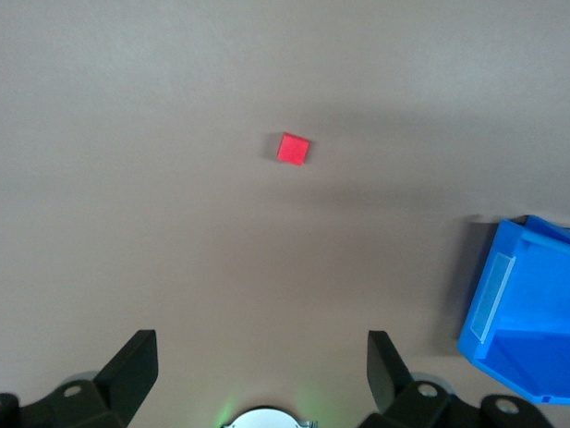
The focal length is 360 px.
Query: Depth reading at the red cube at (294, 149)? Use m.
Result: 0.495 meters
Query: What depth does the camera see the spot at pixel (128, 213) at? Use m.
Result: 0.541 meters
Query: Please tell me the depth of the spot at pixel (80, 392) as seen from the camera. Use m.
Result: 0.103 meters
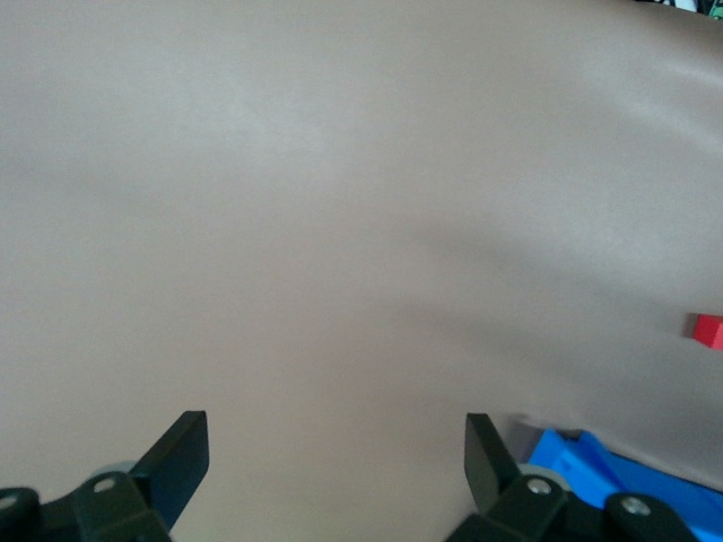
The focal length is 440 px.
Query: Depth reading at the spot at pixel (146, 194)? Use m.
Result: 0.543 meters
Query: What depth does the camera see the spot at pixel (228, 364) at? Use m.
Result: 0.586 meters
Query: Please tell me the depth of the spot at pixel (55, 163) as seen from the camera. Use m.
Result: 0.539 meters
